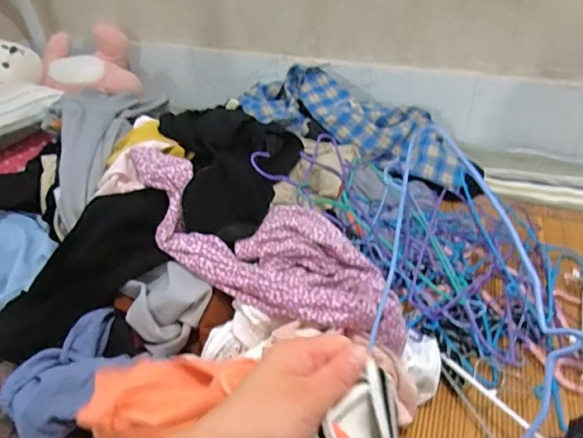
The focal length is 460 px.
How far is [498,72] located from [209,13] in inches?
36.28

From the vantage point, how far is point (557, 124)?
1339 millimetres

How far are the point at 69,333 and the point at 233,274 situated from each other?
0.243 m

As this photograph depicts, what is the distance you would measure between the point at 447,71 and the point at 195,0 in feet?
2.778

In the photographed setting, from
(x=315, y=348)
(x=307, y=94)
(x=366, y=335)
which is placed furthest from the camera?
(x=307, y=94)

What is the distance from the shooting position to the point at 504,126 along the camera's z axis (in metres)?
1.382

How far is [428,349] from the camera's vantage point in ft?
2.216

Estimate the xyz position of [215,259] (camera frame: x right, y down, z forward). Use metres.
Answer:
(-0.103, 0.056, 0.629)

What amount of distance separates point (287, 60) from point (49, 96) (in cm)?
70.9

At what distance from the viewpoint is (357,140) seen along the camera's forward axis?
3.778 ft

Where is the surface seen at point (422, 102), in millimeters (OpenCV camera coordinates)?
(399, -356, 1410)

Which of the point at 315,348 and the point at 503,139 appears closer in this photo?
the point at 315,348

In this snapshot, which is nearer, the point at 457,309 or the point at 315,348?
the point at 315,348

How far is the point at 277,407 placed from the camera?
25.2 centimetres

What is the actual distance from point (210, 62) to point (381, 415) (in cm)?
148.2

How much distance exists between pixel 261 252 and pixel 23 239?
513 millimetres

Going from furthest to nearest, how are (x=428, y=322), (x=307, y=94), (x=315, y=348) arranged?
1. (x=307, y=94)
2. (x=428, y=322)
3. (x=315, y=348)

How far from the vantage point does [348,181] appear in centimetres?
90.5

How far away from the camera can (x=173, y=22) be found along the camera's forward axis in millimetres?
1598

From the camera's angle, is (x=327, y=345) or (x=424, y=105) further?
(x=424, y=105)

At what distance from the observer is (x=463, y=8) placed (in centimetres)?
127.1

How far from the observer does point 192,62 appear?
1.586 meters

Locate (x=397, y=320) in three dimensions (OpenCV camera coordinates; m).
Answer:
(0.140, 0.133, 0.609)
